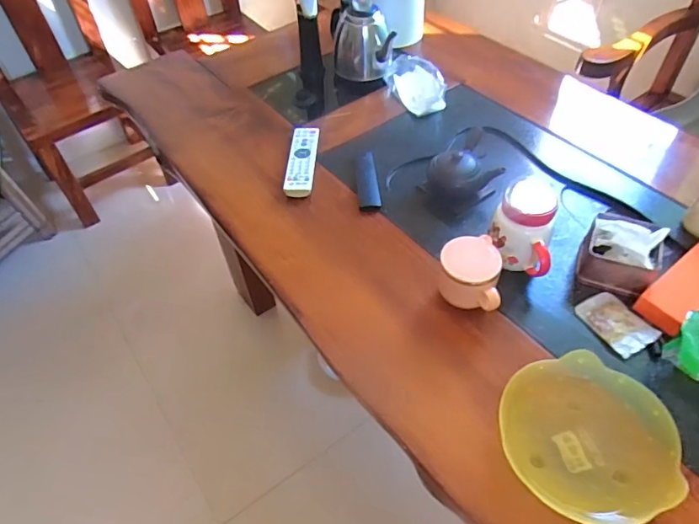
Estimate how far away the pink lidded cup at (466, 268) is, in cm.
70.9
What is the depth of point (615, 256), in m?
0.70
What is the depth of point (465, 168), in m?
0.84
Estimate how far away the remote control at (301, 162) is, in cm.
94.3
